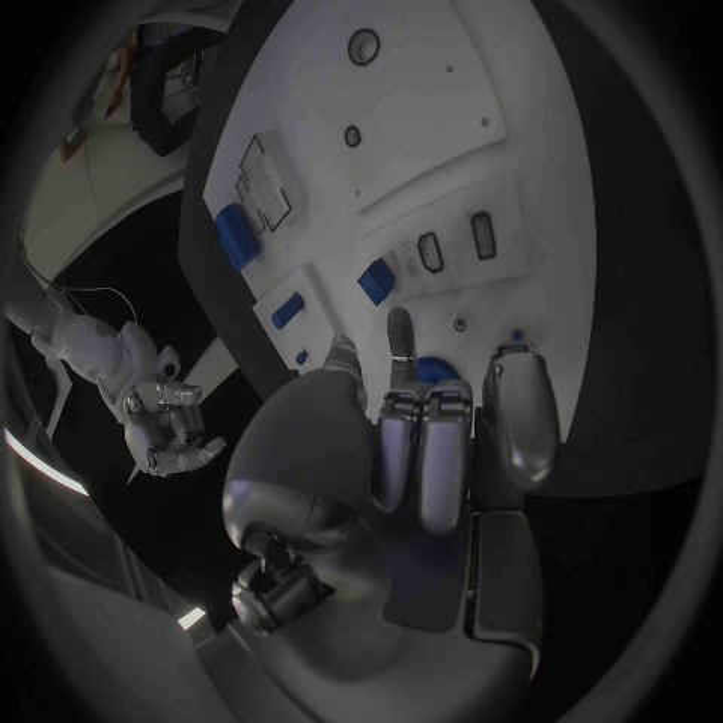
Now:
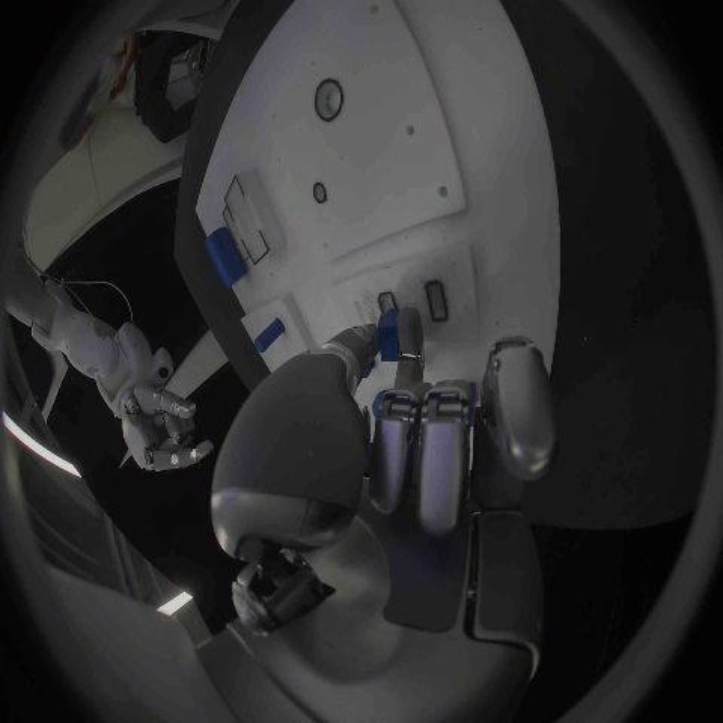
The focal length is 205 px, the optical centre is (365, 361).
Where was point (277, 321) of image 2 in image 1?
[296, 296]
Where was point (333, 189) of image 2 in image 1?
[368, 130]
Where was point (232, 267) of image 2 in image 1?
[245, 244]
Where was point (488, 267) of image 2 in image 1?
[531, 198]
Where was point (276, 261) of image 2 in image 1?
[295, 229]
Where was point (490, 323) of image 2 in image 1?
[535, 258]
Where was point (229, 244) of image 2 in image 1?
[241, 222]
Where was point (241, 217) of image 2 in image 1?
[258, 183]
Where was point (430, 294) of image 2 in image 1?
[476, 228]
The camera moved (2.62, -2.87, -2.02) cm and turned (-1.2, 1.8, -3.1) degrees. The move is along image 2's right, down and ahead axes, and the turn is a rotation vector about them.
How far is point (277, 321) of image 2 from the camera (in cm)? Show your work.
Same point in image 1: (296, 296)
Lens distortion: too large to triangulate
Depth ~ 22.8 cm
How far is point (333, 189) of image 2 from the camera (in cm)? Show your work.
Same point in image 1: (368, 130)
Lens distortion: too large to triangulate
Depth ~ 11.6 cm
